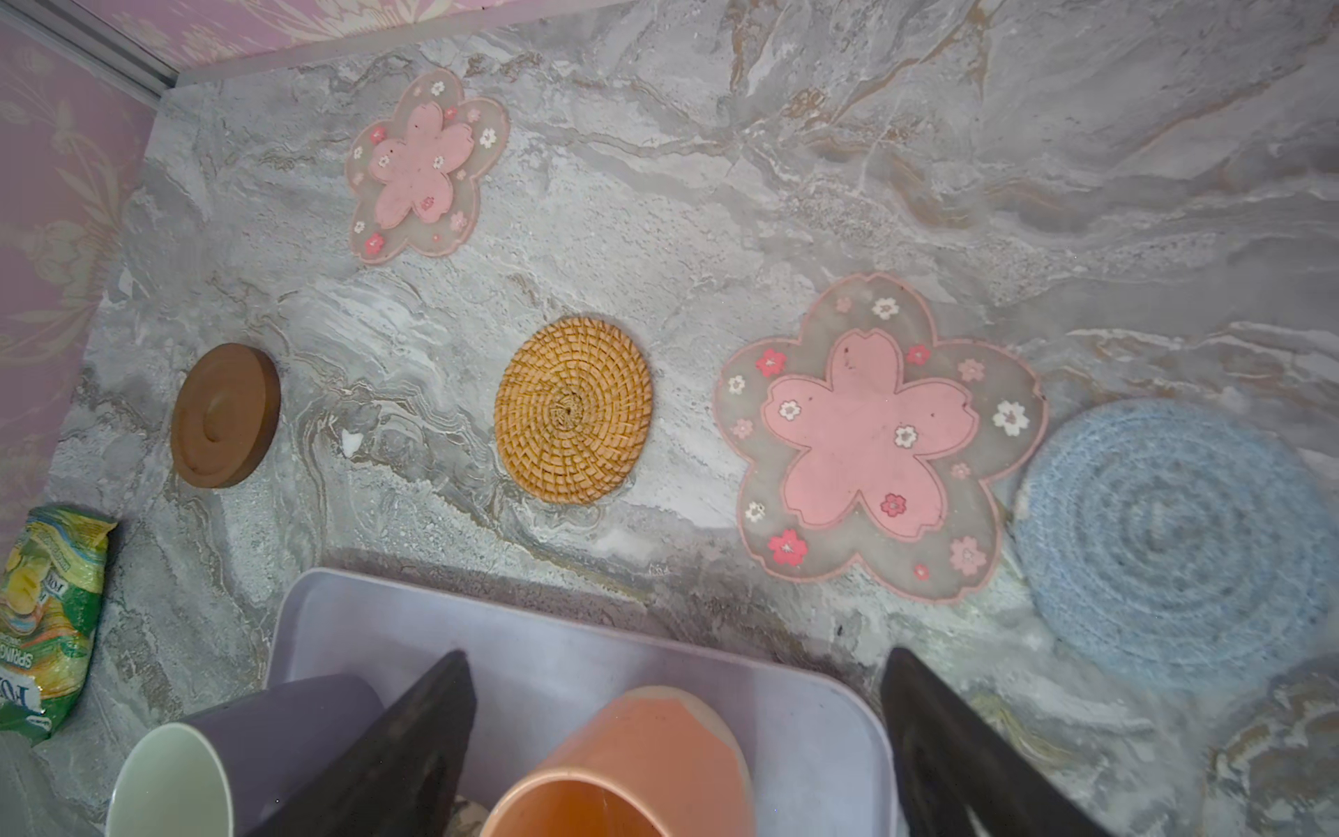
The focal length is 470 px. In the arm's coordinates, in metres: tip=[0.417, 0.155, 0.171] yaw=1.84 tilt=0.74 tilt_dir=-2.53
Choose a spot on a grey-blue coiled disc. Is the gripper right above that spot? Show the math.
Grey-blue coiled disc: pixel (1174, 536)
Spot straight below the gripper: (761, 589)
Gap right in the image ≈ 0.170 m
Gap up in the image ≈ 0.027 m
Image right, in the arm's axes = (cos(yaw), sin(yaw)) = (cos(1.84), sin(1.84)) = (-0.266, 0.964)
Image up, in the arm's axes = (-sin(yaw), cos(yaw)) = (-0.964, -0.266)
Move = gap right * image right + gap up * image up = 0.170 * (-0.266, 0.964) + 0.027 * (-0.964, -0.266) = (-0.071, 0.157) m
Goal = tip + move = (0.417, 0.155) + (-0.071, 0.157) = (0.346, 0.312) m
Length of the move = sqrt((-0.071)^2 + 0.157^2) = 0.172 m
Lined up (within 0.02 m)? 0.172 >= 0.02, so no
